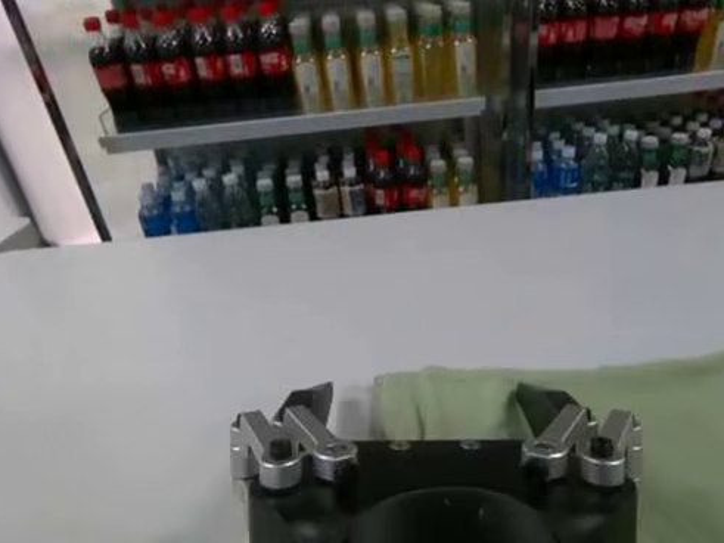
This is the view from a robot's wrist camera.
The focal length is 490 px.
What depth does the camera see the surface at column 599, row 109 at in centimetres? 138.0 cm
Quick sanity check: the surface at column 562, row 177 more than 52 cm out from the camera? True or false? true
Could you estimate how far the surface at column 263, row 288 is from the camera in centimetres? 33.2 cm
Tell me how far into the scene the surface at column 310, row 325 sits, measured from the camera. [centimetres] 28.9 cm
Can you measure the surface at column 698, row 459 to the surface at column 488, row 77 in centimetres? 104.8 cm
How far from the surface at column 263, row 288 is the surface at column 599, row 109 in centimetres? 138.3 cm
